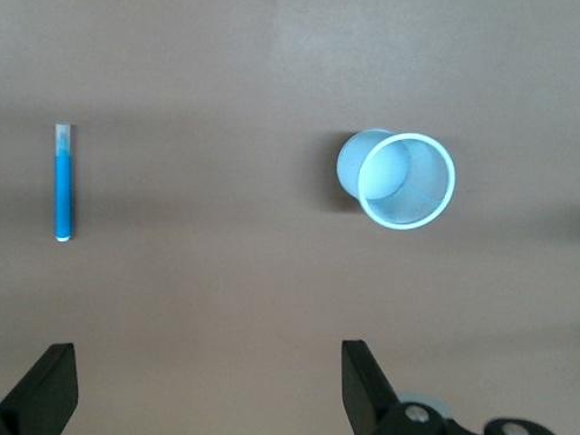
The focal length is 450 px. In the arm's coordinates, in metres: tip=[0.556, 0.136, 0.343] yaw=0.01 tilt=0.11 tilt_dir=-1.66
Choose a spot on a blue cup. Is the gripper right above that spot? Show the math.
Blue cup: at (401, 176)
Going straight down, the gripper lands at: (229, 170)
Offset right in the picture ≈ 0.190 m
Offset up in the picture ≈ -0.010 m
Picture right, in the arm's axes = (cos(yaw), sin(yaw)) = (cos(0.01), sin(0.01)) = (1.000, 0.010)
Picture up, in the arm's axes = (-sin(yaw), cos(yaw)) = (-0.010, 1.000)
Move = offset right × picture right + offset up × picture up = 0.190 × (1.000, 0.010) + (-0.010) × (-0.010, 1.000) = (0.190, -0.008) m
Goal = tip + move = (0.556, 0.136) + (0.190, -0.008) = (0.746, 0.128) m
Length of the move = √(0.190² + (-0.008)²) = 0.190 m
Lined up (within 0.02 m)? 0.190 ≥ 0.02, so no
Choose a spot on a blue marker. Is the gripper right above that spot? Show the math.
Blue marker: at (64, 186)
Going straight down, the gripper lands at: (229, 170)
Offset right in the picture ≈ -0.179 m
Offset up in the picture ≈ -0.012 m
Picture right, in the arm's axes = (cos(yaw), sin(yaw)) = (cos(0.01), sin(0.01)) = (1.000, 0.010)
Picture up, in the arm's axes = (-sin(yaw), cos(yaw)) = (-0.010, 1.000)
Move = offset right × picture right + offset up × picture up = -0.179 × (1.000, 0.010) + (-0.012) × (-0.010, 1.000) = (-0.179, -0.014) m
Goal = tip + move = (0.556, 0.136) + (-0.179, -0.014) = (0.377, 0.122) m
Length of the move = √((-0.179)² + (-0.014)²) = 0.180 m
Lined up (within 0.02 m)? 0.180 ≥ 0.02, so no
